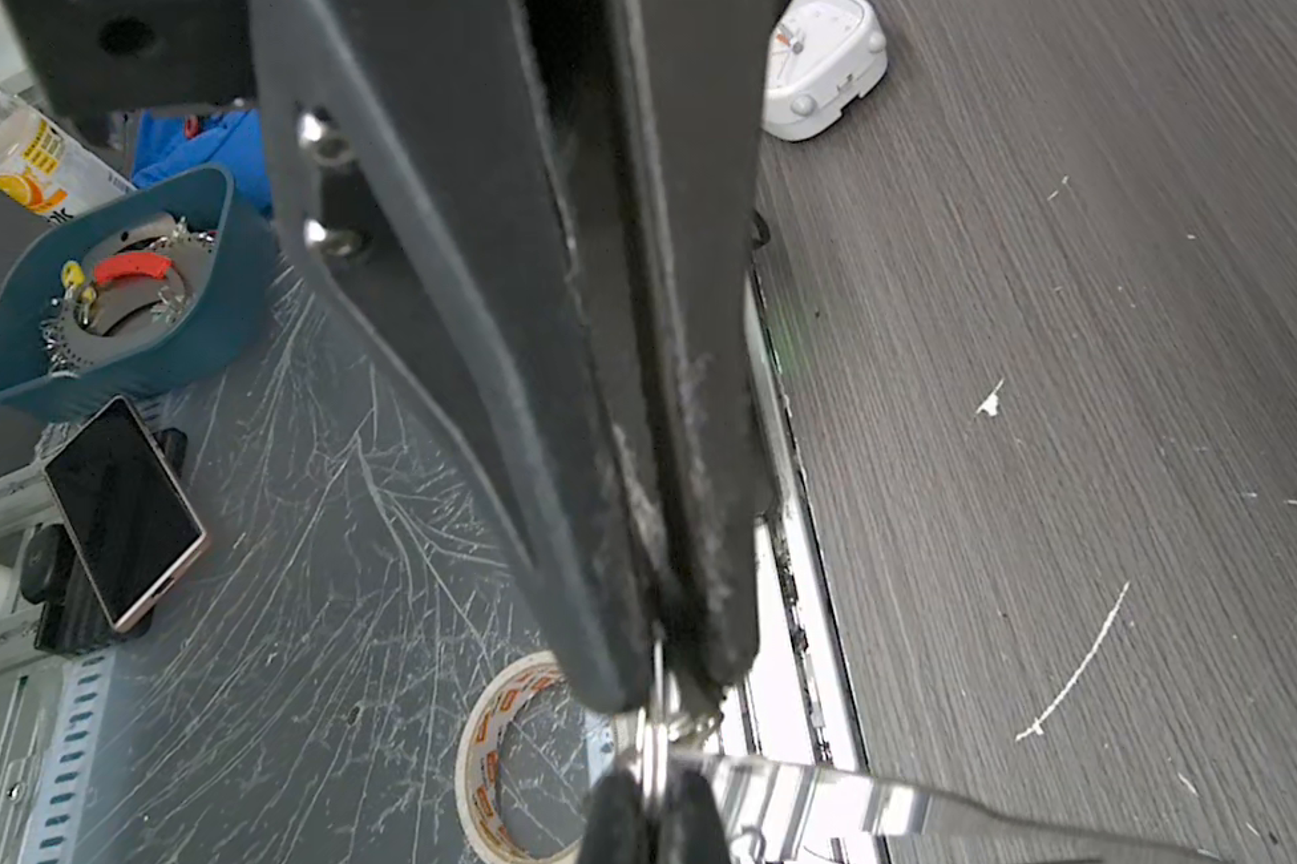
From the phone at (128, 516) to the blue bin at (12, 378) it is 20.1 cm.
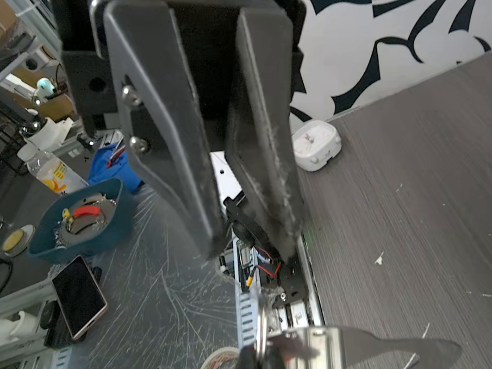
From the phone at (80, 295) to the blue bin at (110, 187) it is 23.8 cm.
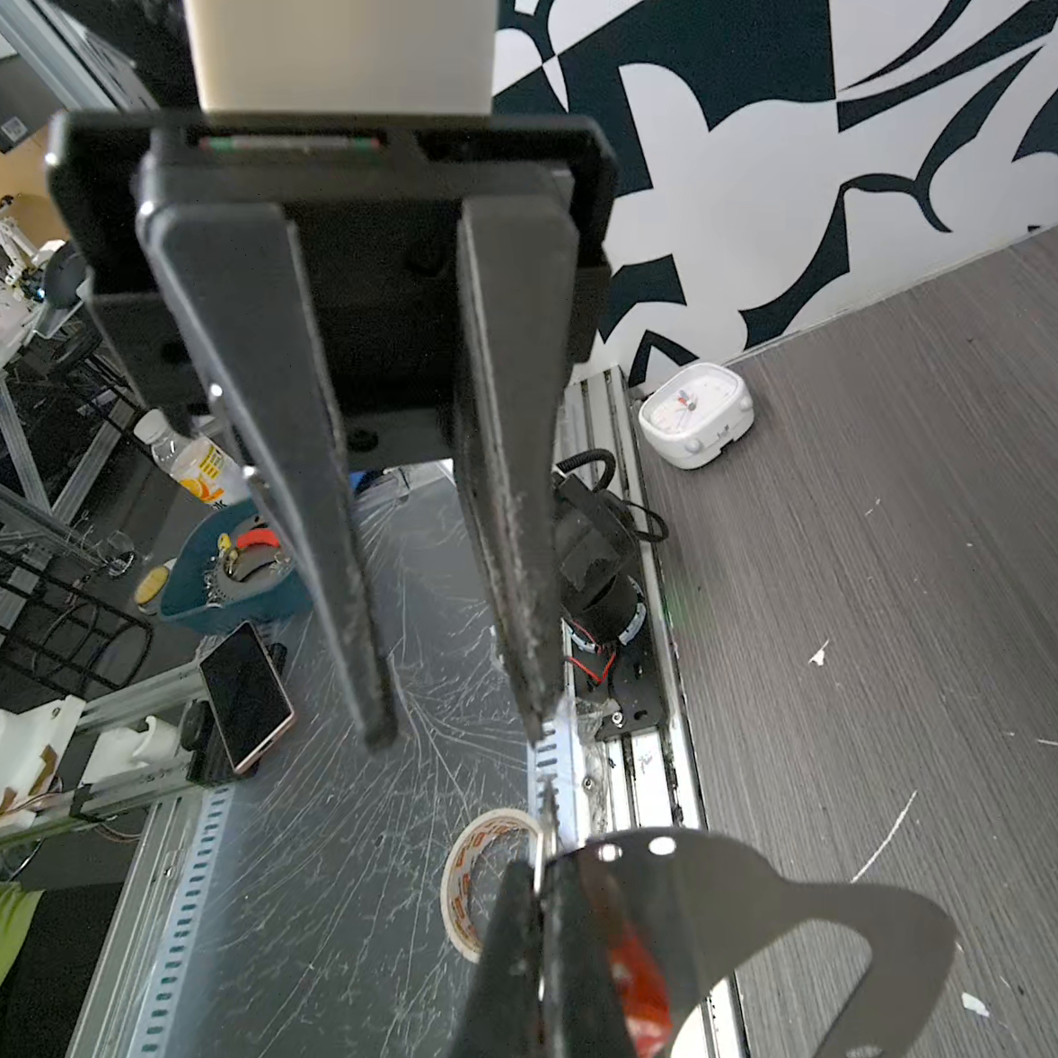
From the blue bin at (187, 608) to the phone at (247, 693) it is 19.3 cm.
